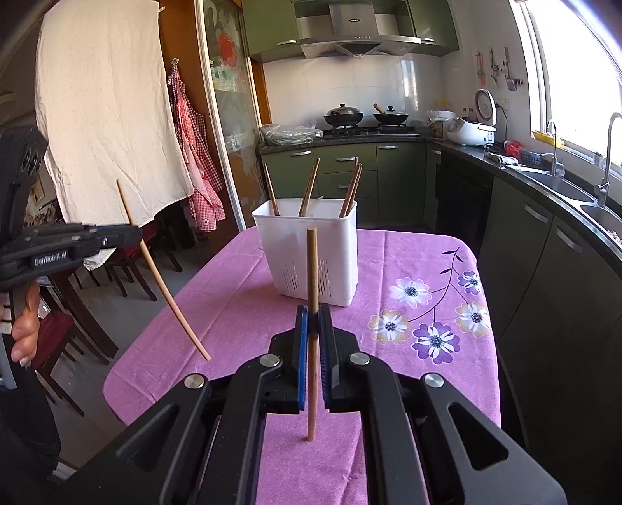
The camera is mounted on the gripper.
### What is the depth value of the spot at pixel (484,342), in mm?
258 millimetres

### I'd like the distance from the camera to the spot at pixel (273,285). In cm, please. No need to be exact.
44 centimetres

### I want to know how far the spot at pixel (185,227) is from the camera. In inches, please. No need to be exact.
85 inches

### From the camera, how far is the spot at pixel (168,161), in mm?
1092 millimetres

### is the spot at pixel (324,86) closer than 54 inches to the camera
No

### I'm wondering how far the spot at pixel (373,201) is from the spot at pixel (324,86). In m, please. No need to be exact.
1.17 metres

